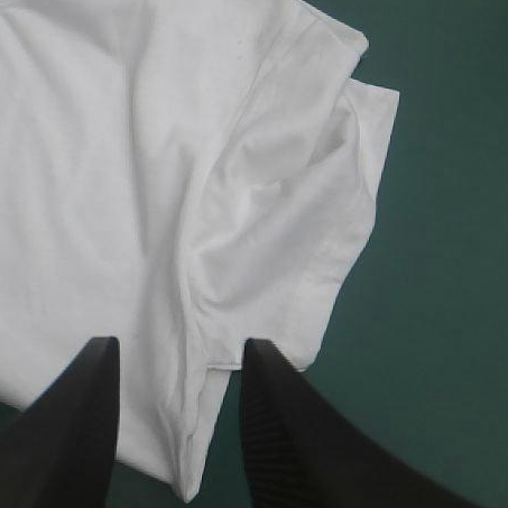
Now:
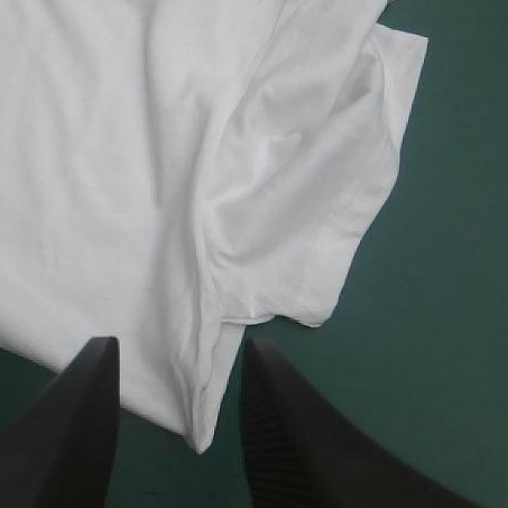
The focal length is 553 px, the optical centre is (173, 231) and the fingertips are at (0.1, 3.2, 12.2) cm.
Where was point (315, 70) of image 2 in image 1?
[292, 123]
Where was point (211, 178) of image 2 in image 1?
[195, 226]
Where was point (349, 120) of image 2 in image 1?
[326, 170]
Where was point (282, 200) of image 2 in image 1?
[264, 246]
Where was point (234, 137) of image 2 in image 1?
[217, 186]
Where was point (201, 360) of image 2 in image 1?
[187, 407]
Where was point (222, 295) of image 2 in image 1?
[207, 341]
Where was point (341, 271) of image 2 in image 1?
[323, 316]
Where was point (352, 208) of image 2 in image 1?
[332, 254]
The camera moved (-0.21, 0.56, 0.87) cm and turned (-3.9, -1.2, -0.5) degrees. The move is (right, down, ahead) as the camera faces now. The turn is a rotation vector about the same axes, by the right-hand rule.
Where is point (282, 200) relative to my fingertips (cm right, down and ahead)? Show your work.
In image 1: (264, 246)
Lens distortion: small
Corrected for the turn = (264, 246) rotated by (3.9, 1.2, 0.5) degrees = (276, 209)
Disparity in y = 209 - 200 = 9 px, too small to triangulate
Depth ≈ 31.0 cm
Right of the camera = (x - centre x) * depth / focal length = (282 - 173) * 31.0 / 553 = 6.1 cm
Down from the camera = (y - centre y) * depth / focal length = (200 - 231) * 31.0 / 553 = -1.7 cm
From the fingertips = (right, down, depth) - fingertips = (6.1, -1.7, 31.0) - (0.1, 3.2, 12.2) = (6.0, -4.9, 18.8) cm
Would closing now pinch that exact spot? no
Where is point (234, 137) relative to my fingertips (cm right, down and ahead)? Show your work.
In image 1: (217, 186)
Lens distortion: small, but the parallax is too slight for a reliable depth
Depth ≈ 31.9 cm
Right of the camera = (x - centre x) * depth / focal length = (234 - 173) * 31.9 / 553 = 3.5 cm
Down from the camera = (y - centre y) * depth / focal length = (137 - 231) * 31.9 / 553 = -5.4 cm
From the fingertips = (right, down, depth) - fingertips = (3.5, -5.4, 31.9) - (0.1, 3.2, 12.2) = (3.4, -8.6, 19.7) cm
Would closing now pinch that exact spot? no
